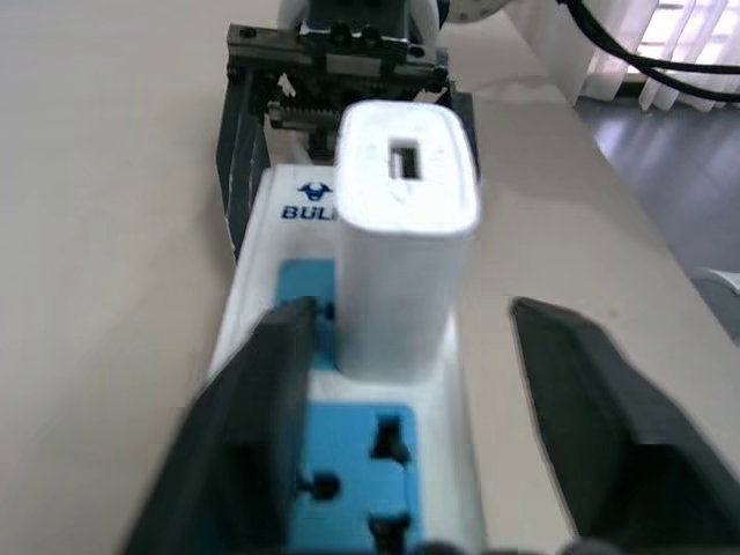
distance from camera to point (451,485) (centimetres)? Number only.
Answer:
9.1
How far away from the viewer does point (309,511) sit (centimetres)? Number only.
Answer:
8.0
Say the depth of point (337,488). Give it in centimetres. Number only.
Answer:
8.4
how far past point (362,298) is point (608,263), depth-wise
Give it in centimetres. Number only.
Answer:
9.8
How far away from the viewer does point (431,360) sit (centimetres)? Number only.
Answer:
9.9
How far is point (438,131) from where the picture was taken (centimetres)? Number only.
Answer:
9.5
